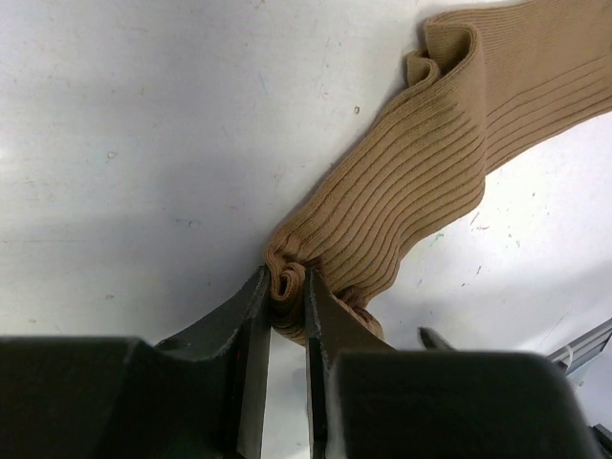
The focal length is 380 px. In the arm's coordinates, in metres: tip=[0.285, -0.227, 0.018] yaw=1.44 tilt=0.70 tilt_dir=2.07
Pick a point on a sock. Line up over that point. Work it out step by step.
Sock: at (504, 76)
Where the gripper would land: (289, 276)
Gap right in the picture: about 0.122 m
Gap up in the picture: about 0.068 m
Picture right, in the arm's axes = (cos(yaw), sin(yaw)) = (cos(1.44), sin(1.44)) = (0.130, 0.991)
Picture up, in the arm's axes = (-sin(yaw), cos(yaw)) = (-0.991, 0.130)
Move = gap right * picture right + gap up * picture up = 0.122 * (0.130, 0.991) + 0.068 * (-0.991, 0.130) = (-0.052, 0.130) m
New position = tip + move = (0.285, -0.227) + (-0.052, 0.130) = (0.233, -0.097) m
Distance to move = sqrt((-0.052)^2 + 0.130^2) = 0.140 m
Lined up before the move (within 0.02 m)? 0.140 >= 0.02, so no
